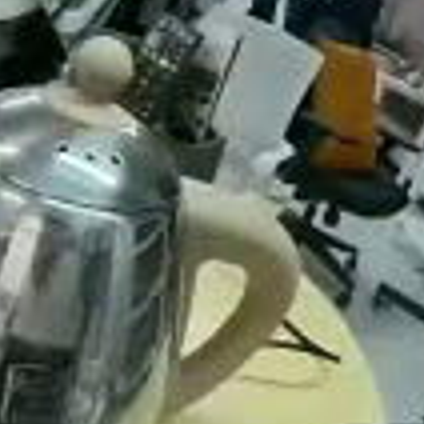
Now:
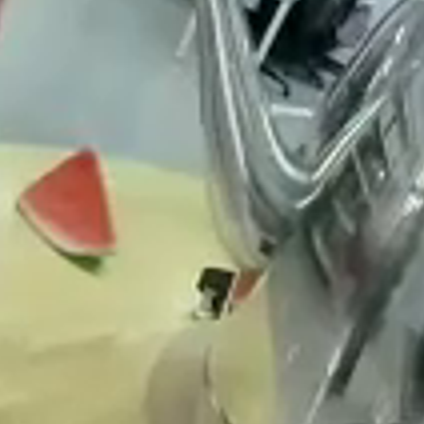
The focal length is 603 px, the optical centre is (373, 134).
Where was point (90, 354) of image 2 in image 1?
out of view
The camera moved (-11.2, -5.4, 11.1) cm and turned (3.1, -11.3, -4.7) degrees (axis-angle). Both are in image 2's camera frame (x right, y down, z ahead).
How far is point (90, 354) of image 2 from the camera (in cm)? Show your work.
Same point in image 1: out of view, so can't triangulate
Depth by eye ≈ 30.7 cm
